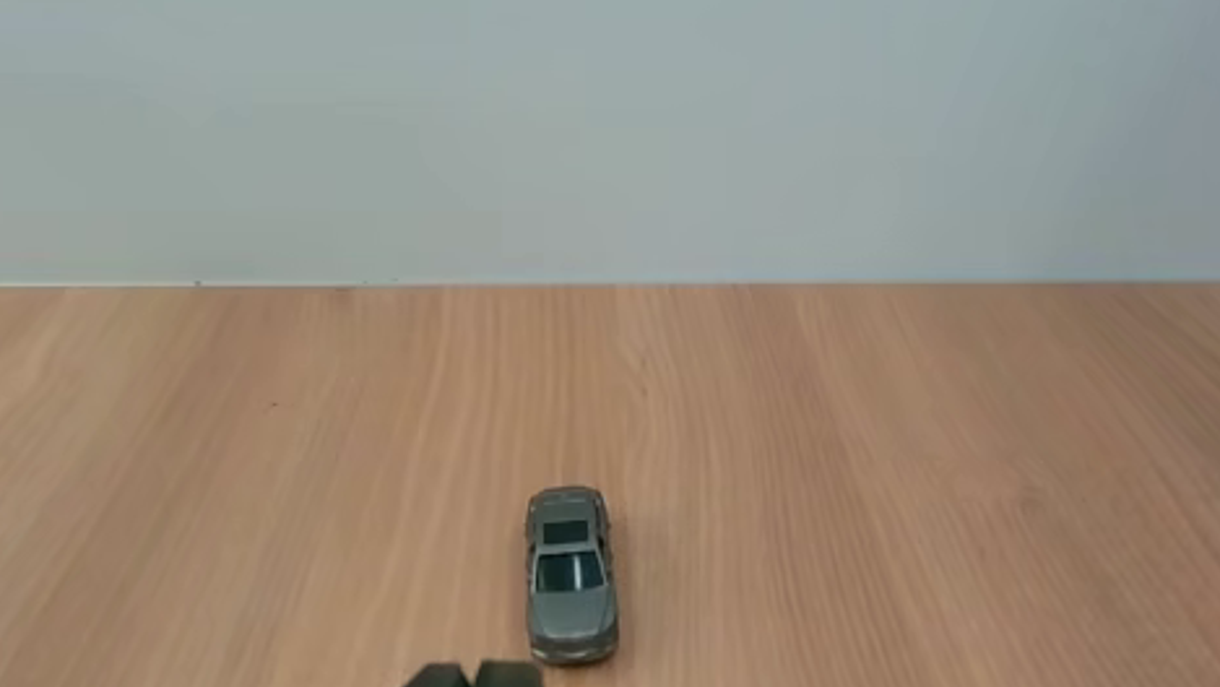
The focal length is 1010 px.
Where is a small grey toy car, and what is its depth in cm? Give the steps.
Position in the image: (570, 599)
Opposite edges: (530, 576), (613, 573)
Apparent size = sqrt((613 - 530)^2 + (576 - 573)^2) = 83 px
Physical size: about 2.4 cm
Distance = focal length * physical size / apparent size = 1010 * 2.4 / 83 = 29.2 cm
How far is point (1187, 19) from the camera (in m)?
0.423
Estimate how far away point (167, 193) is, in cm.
46.1
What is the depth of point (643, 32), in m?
0.421
